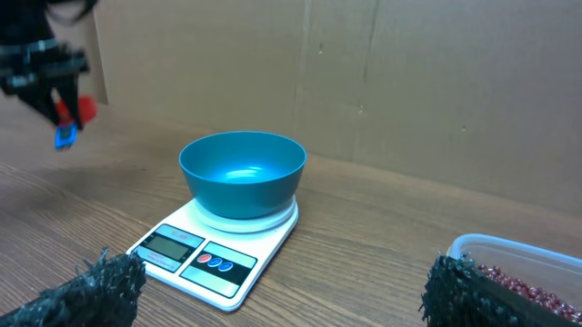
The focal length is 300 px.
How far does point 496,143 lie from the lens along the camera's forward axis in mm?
513

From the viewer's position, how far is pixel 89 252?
35.4 centimetres

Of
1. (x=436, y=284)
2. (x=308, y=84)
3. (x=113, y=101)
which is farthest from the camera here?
(x=113, y=101)

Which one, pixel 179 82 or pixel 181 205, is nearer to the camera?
pixel 181 205

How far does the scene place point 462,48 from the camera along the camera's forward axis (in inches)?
19.33

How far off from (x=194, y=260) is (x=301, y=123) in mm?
418

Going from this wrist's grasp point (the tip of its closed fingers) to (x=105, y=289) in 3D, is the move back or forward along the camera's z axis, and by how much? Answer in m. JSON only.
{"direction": "back", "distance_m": 0.020}

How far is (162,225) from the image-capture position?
374 mm

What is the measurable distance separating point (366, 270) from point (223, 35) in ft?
1.93

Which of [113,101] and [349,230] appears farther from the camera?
[113,101]

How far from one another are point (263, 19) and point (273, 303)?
0.56 m

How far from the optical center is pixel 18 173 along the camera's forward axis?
51.8 cm

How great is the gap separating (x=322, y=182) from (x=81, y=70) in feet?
1.32

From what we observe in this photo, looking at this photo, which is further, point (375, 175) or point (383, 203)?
point (375, 175)

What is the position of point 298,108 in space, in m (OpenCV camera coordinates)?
(0.022, -0.120, 0.661)

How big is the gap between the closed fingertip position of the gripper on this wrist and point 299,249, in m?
0.30

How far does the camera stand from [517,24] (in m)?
0.45

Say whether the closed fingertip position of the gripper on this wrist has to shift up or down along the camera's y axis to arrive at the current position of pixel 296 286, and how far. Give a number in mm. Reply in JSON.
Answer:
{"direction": "down", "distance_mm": 102}

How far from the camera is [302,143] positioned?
2.249 feet

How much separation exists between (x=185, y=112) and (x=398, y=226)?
0.63 m

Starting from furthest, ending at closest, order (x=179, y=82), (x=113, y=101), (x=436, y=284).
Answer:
(x=113, y=101) > (x=179, y=82) > (x=436, y=284)

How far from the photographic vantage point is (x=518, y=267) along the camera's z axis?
0.29m

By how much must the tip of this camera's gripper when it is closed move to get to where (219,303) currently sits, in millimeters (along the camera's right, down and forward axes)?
(-67, 103, 190)

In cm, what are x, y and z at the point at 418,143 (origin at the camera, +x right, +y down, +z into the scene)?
(25.3, -3.5, 57.3)

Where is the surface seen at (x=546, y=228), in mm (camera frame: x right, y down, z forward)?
(399, 102, 452)

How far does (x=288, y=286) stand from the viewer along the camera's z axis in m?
0.32

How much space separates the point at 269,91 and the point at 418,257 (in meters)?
0.47
